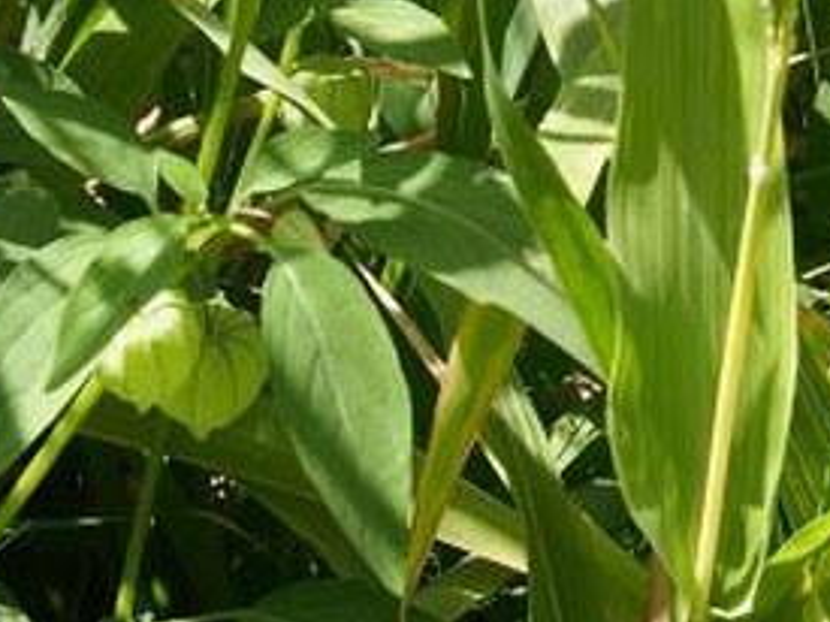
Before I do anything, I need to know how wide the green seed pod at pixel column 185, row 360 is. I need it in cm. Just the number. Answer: 2.6
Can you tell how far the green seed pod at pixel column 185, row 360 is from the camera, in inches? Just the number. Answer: 31.5
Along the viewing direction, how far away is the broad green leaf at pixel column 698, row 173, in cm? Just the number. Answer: 82.1
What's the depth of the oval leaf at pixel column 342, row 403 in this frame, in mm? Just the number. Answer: 783
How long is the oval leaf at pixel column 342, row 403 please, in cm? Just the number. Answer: 5.4
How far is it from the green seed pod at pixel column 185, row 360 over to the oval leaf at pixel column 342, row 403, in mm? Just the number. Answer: 31
